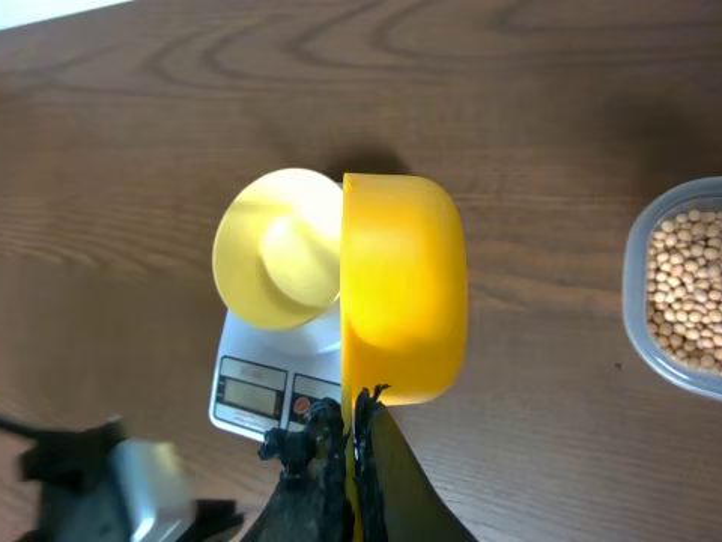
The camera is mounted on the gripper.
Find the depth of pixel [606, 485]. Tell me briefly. About 32 cm.
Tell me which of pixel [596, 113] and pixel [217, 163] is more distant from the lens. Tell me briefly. Pixel [217, 163], it's more distant.
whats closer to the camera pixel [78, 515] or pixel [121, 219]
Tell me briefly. Pixel [78, 515].
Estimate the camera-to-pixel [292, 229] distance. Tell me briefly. It's roughly 39 cm from the lens.
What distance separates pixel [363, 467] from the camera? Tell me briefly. Close to 7 cm.
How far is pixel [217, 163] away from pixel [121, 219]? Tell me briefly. I get 14 cm.
